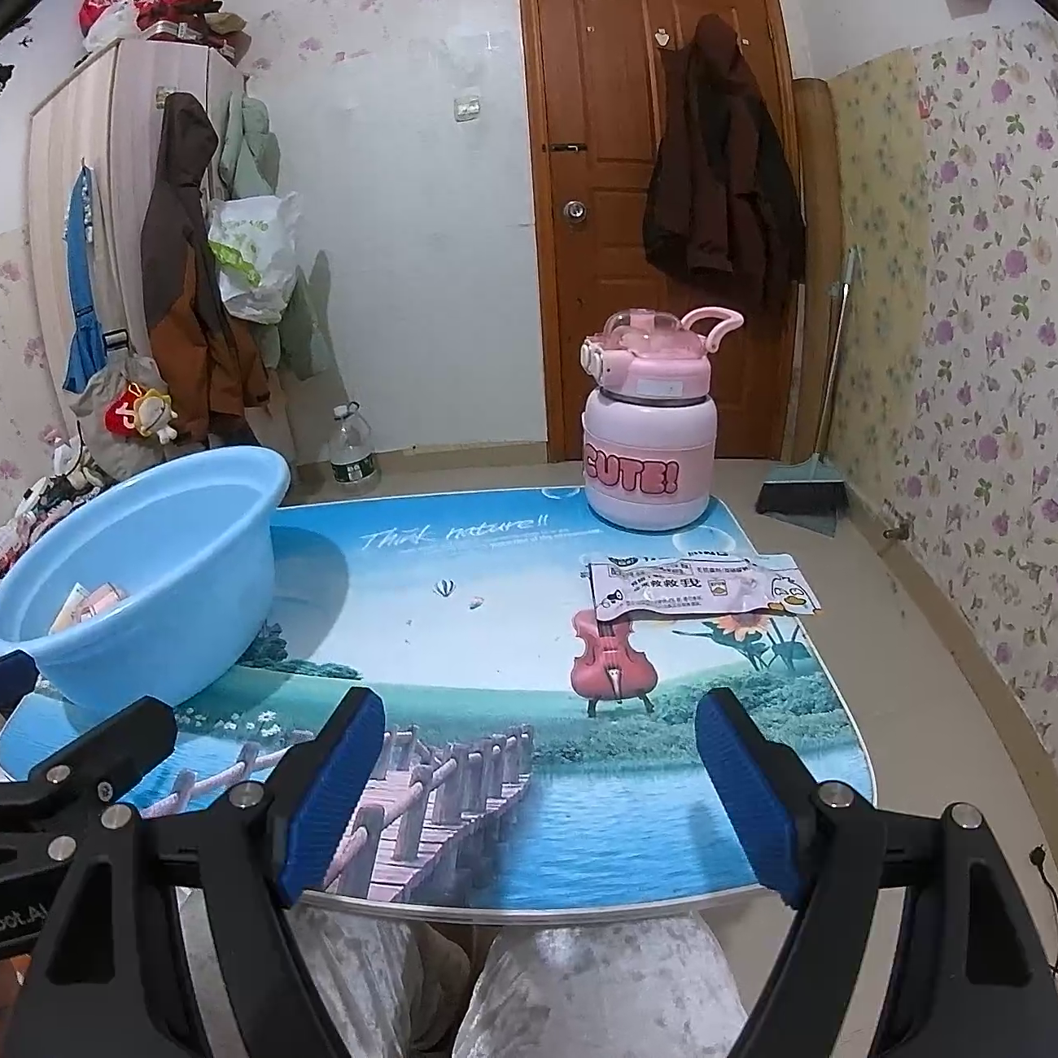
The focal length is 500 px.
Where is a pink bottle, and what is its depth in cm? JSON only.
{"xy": [648, 439], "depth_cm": 33.6}
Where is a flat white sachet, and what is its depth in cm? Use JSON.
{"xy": [701, 586], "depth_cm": 30.3}
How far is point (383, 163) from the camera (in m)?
1.193
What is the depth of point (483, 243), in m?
1.381
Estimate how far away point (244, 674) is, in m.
0.268
